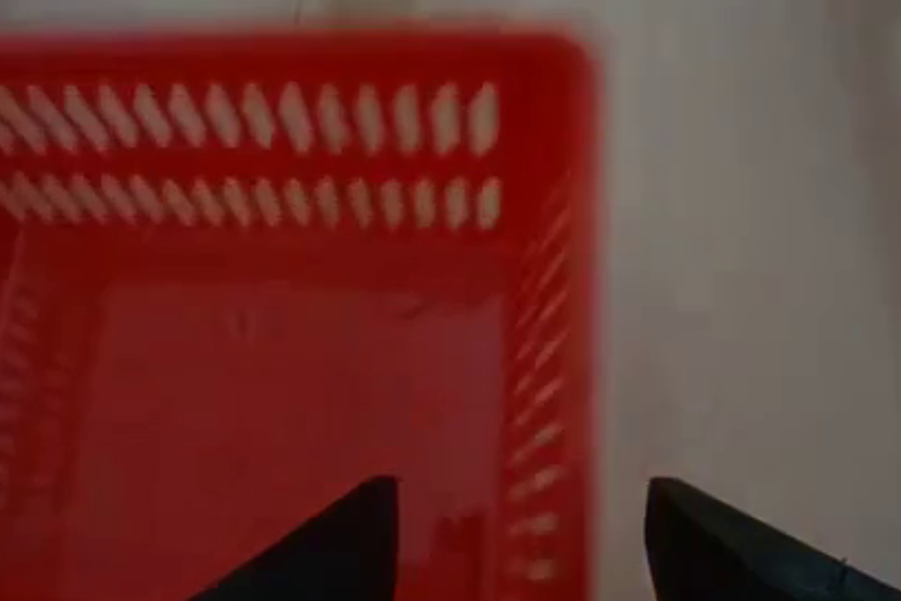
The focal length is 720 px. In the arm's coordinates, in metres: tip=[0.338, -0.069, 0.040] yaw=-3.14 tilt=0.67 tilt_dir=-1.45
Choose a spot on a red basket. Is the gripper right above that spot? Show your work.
Red basket: pixel (179, 285)
Where the gripper would land: (536, 550)
Offset right in the picture ~ -0.091 m
Offset up in the picture ~ 0.068 m
Picture right, in the arm's axes = (cos(yaw), sin(yaw)) = (cos(-3.14), sin(-3.14)) = (-1.000, -0.002)
Picture up, in the arm's axes = (-sin(yaw), cos(yaw)) = (0.002, -1.000)
Move = offset right * picture right + offset up * picture up = -0.091 * (-1.000, -0.002) + 0.068 * (0.002, -1.000) = (0.091, -0.068) m
Target = tip + move = (0.338, -0.069) + (0.091, -0.068) = (0.429, -0.137) m
Distance to move = sqrt(0.091**2 + (-0.068)**2) = 0.114 m
Lined up (within 0.02 m)? 0.114 >= 0.02, so no
